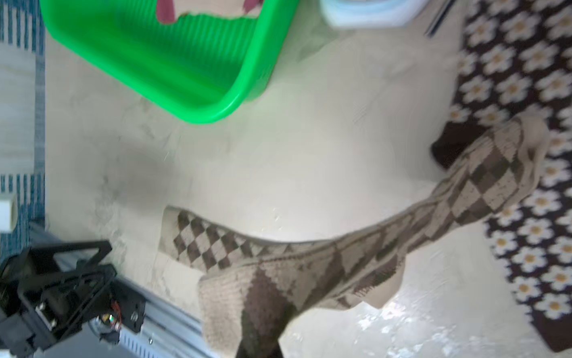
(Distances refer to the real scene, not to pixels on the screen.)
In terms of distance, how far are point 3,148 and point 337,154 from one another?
0.715 metres

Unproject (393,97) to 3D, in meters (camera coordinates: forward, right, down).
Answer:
(0.292, 0.106, -0.074)

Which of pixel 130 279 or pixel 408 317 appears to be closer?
pixel 408 317

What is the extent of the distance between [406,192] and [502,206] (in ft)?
0.243

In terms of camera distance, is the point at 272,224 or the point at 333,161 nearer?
the point at 333,161

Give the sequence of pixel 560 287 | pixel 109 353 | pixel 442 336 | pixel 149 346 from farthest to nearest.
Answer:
pixel 109 353
pixel 149 346
pixel 442 336
pixel 560 287

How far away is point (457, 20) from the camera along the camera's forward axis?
271 mm

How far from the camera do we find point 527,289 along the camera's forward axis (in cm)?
25.7

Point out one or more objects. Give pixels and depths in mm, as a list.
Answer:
- dark brown flower socks [529, 66]: 253 mm

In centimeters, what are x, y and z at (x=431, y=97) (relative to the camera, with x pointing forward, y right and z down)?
(28.0, 13.5, -7.0)

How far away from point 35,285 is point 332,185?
31.4cm

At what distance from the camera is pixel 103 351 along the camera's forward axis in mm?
505

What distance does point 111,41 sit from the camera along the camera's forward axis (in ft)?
1.327

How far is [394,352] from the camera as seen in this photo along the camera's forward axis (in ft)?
0.981

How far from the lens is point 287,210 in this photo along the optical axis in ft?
1.118

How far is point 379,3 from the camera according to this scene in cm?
26.4

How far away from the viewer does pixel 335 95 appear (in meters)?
0.314

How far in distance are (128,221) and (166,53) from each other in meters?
0.271
